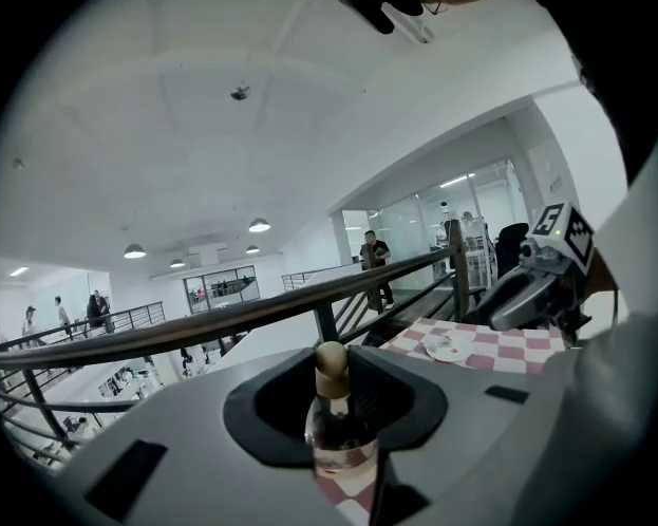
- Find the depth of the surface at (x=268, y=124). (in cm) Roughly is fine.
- 213 centimeters
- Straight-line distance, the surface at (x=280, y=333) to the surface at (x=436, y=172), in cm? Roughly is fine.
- 358 centimeters
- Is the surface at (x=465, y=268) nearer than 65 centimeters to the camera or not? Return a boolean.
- false
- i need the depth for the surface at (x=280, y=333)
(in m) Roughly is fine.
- 1.83 meters
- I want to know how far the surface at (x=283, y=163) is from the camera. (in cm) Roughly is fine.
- 314 centimeters
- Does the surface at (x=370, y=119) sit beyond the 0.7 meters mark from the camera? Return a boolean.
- true
